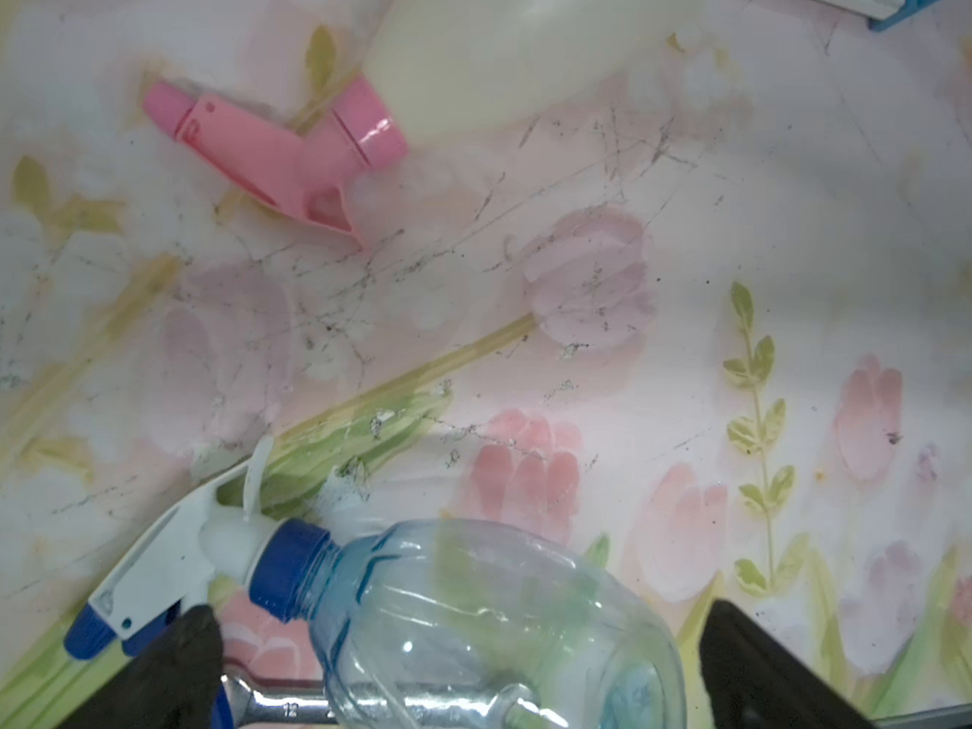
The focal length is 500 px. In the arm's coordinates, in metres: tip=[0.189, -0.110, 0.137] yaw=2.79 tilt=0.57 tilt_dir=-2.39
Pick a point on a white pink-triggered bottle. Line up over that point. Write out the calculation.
White pink-triggered bottle: pixel (526, 5)
Going straight down, the gripper lands at: (383, 485)
Error right in the image ≈ 0.038 m
Error up in the image ≈ 0.157 m
Image right, in the arm's axes = (cos(yaw), sin(yaw)) = (cos(2.79), sin(2.79)) = (-0.939, 0.344)
Image up, in the arm's axes = (-sin(yaw), cos(yaw)) = (-0.344, -0.939)
Move = error right × image right + error up × image up = 0.038 × (-0.939, 0.344) + 0.157 × (-0.344, -0.939) = (-0.090, -0.134) m
Goal = tip + move = (0.189, -0.110) + (-0.090, -0.134) = (0.099, -0.244) m
Distance to move = √((-0.090)² + (-0.134)²) = 0.161 m
Lined up already (within 0.02 m)? 0.161 ≥ 0.02, so no
